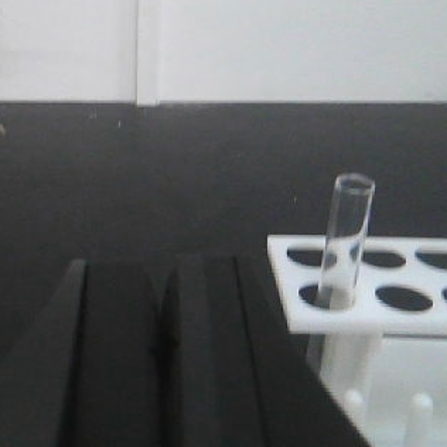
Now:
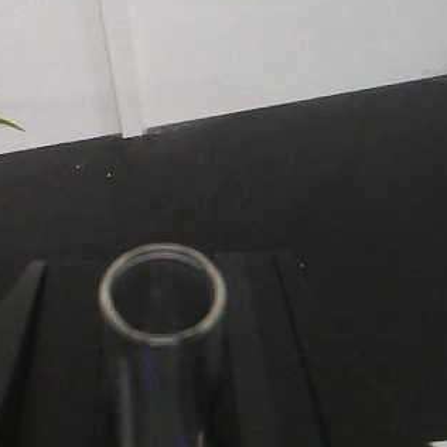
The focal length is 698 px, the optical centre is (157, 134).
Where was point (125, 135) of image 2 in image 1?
[139, 103]
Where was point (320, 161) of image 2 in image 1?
[321, 140]
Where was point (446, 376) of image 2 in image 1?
hidden
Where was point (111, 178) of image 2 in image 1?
[121, 127]
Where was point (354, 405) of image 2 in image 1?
on the gripper
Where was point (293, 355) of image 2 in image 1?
on the gripper
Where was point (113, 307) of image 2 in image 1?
on the gripper
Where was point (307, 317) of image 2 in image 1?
on the gripper
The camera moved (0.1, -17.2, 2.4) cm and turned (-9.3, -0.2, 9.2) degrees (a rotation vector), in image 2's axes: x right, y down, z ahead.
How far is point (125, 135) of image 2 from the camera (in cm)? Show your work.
In image 1: (139, 103)
Lens distortion: small
With the camera's turn undone = (139, 103) rotated by (9.3, 0.2, -9.2) degrees = (127, -9)
Disparity in y = -9 - 135 = -144 px
Pixels from centre = -9 - 134 = -143 px
Depth = (focal length * move down - pixels from centre * move ahead) / disparity = (698 * (-17.2) - (-143) * 2.4) / (-144) = (-12005.6 - (-343.2)) / (-144) = -11662.4 / (-144) = 81.0 cm
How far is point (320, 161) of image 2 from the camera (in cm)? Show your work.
In image 1: (321, 140)
Lens distortion: small
With the camera's turn undone = (321, 140) rotated by (9.3, 0.2, -9.2) degrees = (316, -1)
Disparity in y = -1 - 161 = -162 px
Pixels from centre = -1 - 134 = -135 px
Depth = (focal length * move down - pixels from centre * move ahead) / disparity = (698 * (-17.2) - (-135) * 2.4) / (-162) = (-12005.6 - (-324)) / (-162) = -11681.6 / (-162) = 72.1 cm
